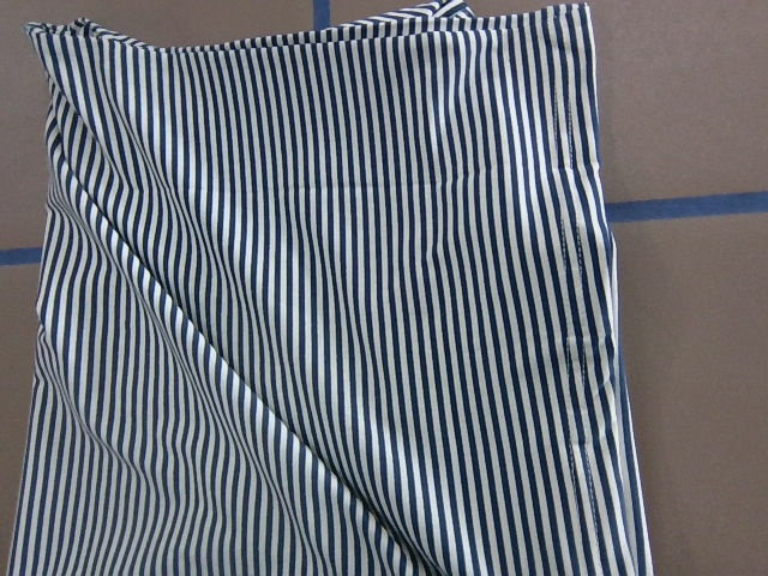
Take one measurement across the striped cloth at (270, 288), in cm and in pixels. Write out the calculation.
Physical size ~ 30.3 cm
Opposite edges: (40, 288), (615, 288)
Size in pixels = 615 - 40 = 575 px
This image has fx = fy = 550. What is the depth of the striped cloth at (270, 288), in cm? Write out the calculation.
Distance from the camera = focal length * physical size / size in pixels = 550 * 30.3 / 575 = 29.0 cm
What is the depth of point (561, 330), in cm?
25.6
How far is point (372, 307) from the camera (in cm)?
27.9
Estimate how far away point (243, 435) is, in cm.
27.5
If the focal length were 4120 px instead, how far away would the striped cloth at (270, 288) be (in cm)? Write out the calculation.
Distance from the camera = focal length * physical size / size in pixels = 4120 * 30.3 / 575 = 217.1 cm
